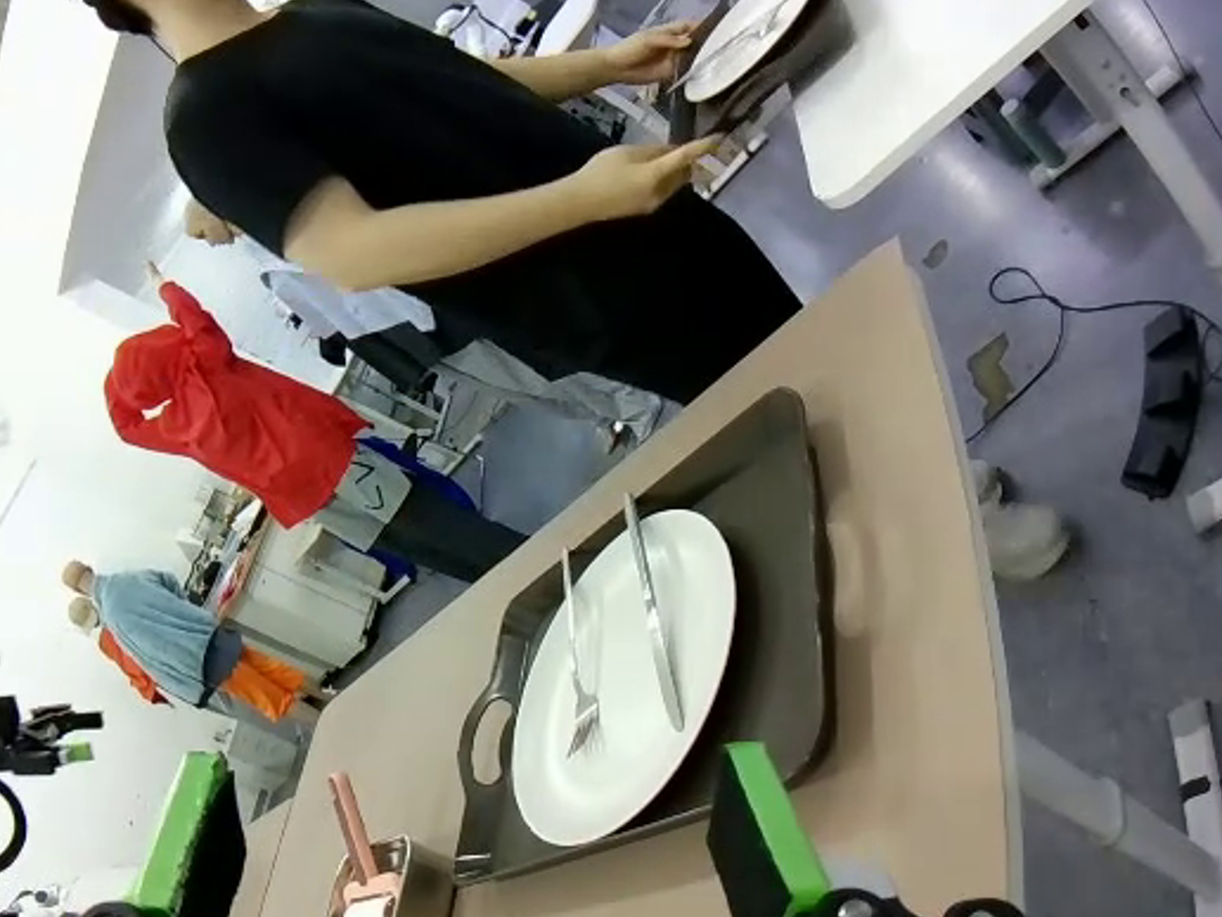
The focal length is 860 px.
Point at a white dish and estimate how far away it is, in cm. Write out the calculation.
Pixel: (579, 797)
Endpoints: (544, 840), (705, 518)
Span in the image = √((705 - 544)² + (840 - 518)²) = 360 px
True span ≈ 25.4 cm
Distance = focal length · true span / span in the image = 860 · 25.4 / 360 = 60.7 cm
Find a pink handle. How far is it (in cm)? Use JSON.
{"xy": [363, 866], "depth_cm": 75.8}
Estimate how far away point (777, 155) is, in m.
2.864
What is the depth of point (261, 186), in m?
0.806
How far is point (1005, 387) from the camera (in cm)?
146.8
